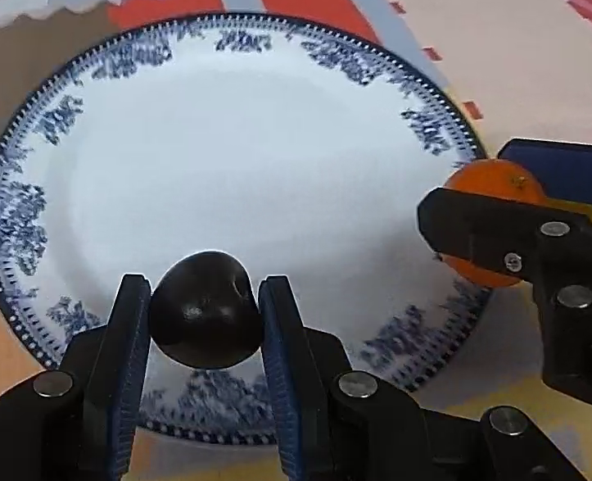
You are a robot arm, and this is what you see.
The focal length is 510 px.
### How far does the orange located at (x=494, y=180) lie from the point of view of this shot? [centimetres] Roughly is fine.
15 cm.

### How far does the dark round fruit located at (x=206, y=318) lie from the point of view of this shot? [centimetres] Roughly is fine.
11 cm.

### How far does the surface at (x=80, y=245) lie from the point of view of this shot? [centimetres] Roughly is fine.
18 cm.

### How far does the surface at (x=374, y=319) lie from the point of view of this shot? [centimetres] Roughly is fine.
18 cm.

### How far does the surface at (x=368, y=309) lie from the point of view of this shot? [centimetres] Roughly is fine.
18 cm.

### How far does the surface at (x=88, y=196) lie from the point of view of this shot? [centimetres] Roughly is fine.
19 cm.

